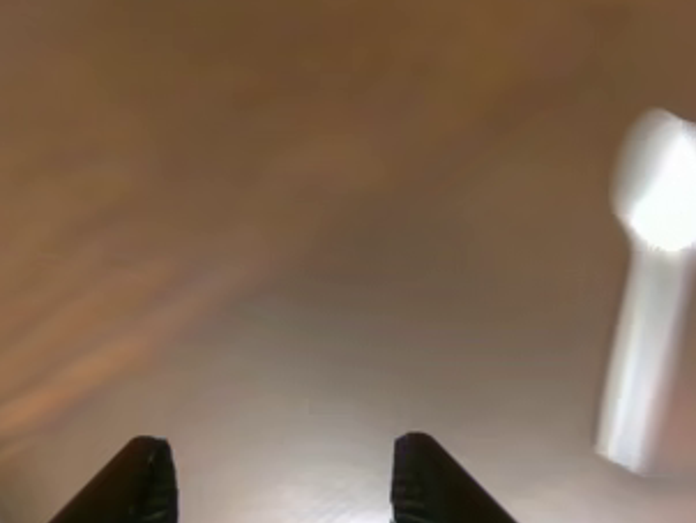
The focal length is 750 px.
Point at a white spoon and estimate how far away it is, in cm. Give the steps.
Location: (674, 180)
Endpoints: (658, 433), (679, 121)
Size in the image = √((679 - 658)² + (433 - 121)²) = 313 px
True size ≈ 15.1 cm
Depth = focal length × true size / size in the image = 750 × 15.1 / 313 = 36.2 cm
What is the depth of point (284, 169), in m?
0.37
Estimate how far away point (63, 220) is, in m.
0.38
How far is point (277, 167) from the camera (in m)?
0.37
